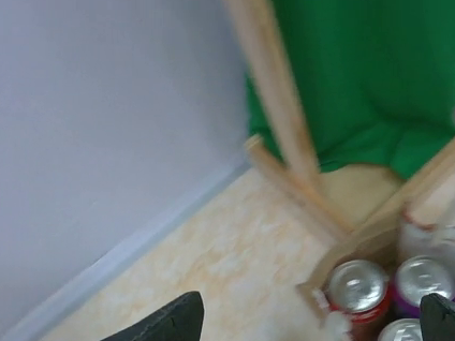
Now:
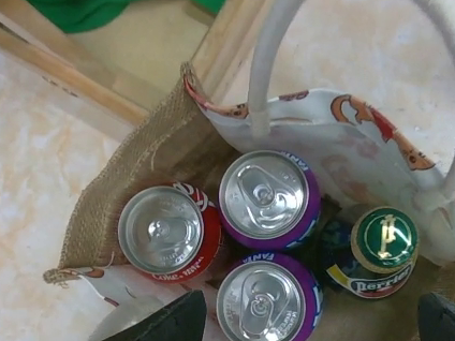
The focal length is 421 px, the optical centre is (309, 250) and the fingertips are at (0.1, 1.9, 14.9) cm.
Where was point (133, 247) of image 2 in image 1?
[336, 291]
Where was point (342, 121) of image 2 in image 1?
out of view
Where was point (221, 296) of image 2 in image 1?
[382, 336]
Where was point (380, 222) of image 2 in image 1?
out of view
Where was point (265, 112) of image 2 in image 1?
[443, 232]
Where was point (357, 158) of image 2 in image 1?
out of view
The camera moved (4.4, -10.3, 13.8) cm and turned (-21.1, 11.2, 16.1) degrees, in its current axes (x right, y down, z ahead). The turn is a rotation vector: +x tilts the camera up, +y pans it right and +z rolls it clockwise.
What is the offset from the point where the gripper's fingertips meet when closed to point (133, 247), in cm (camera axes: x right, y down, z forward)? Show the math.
In image 1: (336, 291)
Lens distortion: small
Corrected for the turn = (336, 291) rotated by (21.1, -11.2, -16.1) degrees = (241, 137)
Shift in y = 137 - 247 = -110 px
Pixels from centre = 137 - 250 = -113 px
Depth = (focal length * move down - pixels from centre * move ahead) / shift = (421 * (-10.3) - (-113) * 13.8) / (-110) = (-4336.3 - (-1559.4)) / (-110) = -2776.9 / (-110) = 25.2 cm
Right of the camera = (x - centre x) * depth / focal length = (133 - 309) * 25.2 / 421 = -10.5 cm
Down from the camera = (y - centre y) * depth / focal length = (247 - 250) * 25.2 / 421 = -0.2 cm
Offset = (right, down, depth) - fingertips = (-10.5, -0.2, 25.2) - (0.1, 1.9, 14.9) = (-10.6, -2.1, 10.3) cm
Between the fingers? no
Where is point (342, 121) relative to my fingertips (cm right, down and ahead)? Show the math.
In image 1: out of view, so can't triangulate
Depth by eye: about 24.0 cm
Right of the camera = (x - centre x) * depth / focal length = (342 - 309) * 24.0 / 421 = 1.9 cm
Down from the camera = (y - centre y) * depth / focal length = (121 - 250) * 24.0 / 421 = -7.4 cm
Offset = (right, down, depth) - fingertips = (1.9, -7.4, 24.0) - (0.1, 1.9, 14.9) = (1.8, -9.3, 9.1) cm
Between the fingers? no
